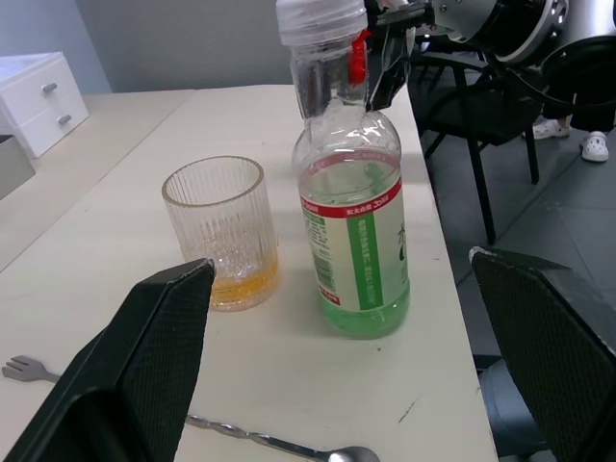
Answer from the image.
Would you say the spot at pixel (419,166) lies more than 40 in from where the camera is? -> no
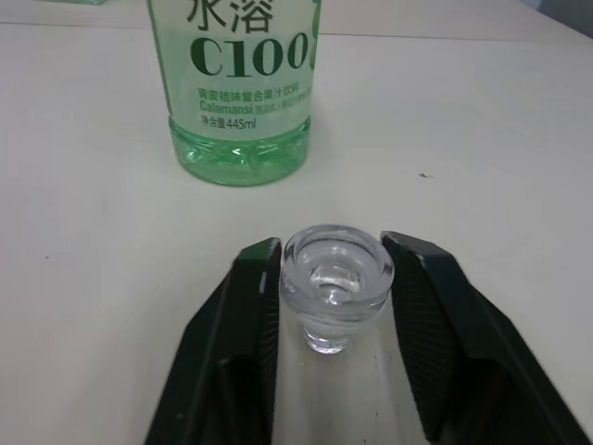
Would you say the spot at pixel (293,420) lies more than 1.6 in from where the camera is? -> yes
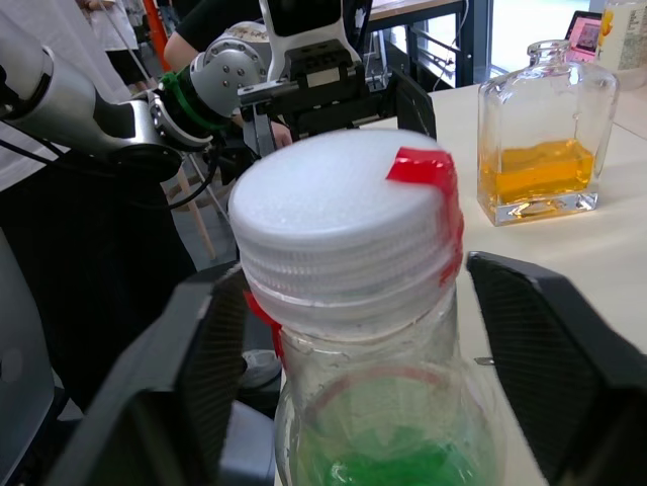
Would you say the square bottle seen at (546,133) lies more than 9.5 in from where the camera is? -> yes
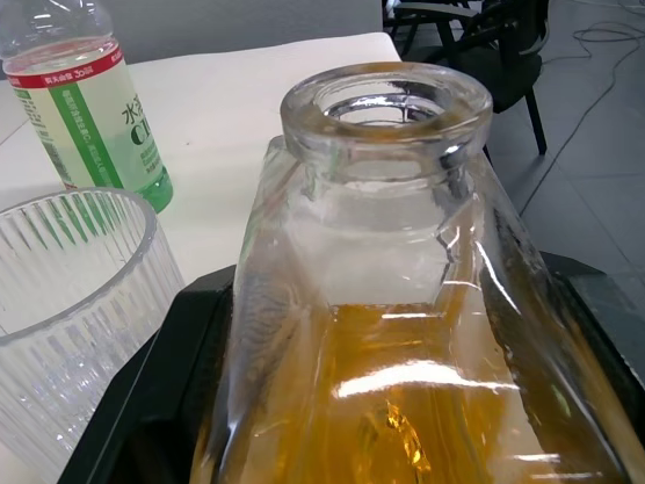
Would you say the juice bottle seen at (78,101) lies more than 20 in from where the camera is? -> no
